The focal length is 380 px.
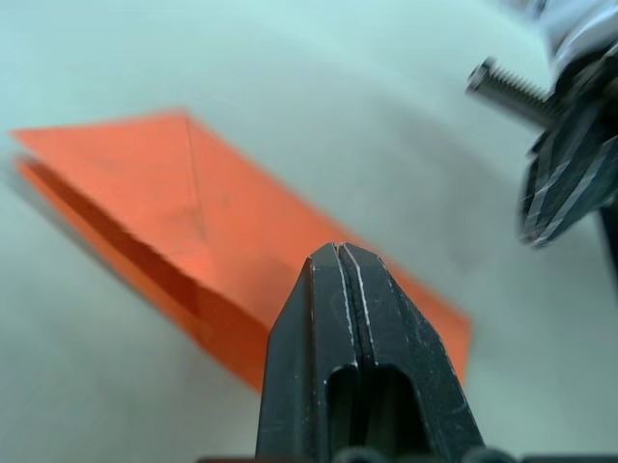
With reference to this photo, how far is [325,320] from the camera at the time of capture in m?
0.064

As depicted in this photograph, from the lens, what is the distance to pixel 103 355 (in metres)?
0.093

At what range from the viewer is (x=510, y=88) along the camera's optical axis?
17.7 cm

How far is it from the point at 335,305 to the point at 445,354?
0.79 inches

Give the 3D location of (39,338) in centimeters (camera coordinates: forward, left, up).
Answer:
(9.1, 6.6, -2.6)

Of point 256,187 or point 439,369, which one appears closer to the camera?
point 439,369

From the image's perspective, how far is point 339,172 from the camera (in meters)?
0.167

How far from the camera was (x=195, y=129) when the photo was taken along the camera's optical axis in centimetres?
13.9

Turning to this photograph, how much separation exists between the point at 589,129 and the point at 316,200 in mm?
106

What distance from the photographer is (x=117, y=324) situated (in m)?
0.099

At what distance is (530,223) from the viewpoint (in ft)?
0.455

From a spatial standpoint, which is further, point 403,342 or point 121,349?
point 121,349

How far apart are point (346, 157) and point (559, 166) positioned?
84 millimetres

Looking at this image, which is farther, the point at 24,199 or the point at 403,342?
the point at 24,199

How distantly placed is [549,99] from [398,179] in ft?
0.255

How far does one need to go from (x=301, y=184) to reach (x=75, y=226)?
8.0 cm

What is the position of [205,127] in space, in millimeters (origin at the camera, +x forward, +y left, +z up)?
(147, 40, 40)

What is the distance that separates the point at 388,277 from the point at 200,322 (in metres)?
0.056

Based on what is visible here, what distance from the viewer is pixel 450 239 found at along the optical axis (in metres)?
0.163

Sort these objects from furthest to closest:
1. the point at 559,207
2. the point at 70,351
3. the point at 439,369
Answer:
the point at 559,207, the point at 70,351, the point at 439,369

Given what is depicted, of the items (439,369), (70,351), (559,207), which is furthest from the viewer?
(559,207)

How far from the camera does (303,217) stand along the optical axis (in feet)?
0.459

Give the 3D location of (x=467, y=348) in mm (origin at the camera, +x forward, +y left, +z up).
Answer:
(131, -55, -41)
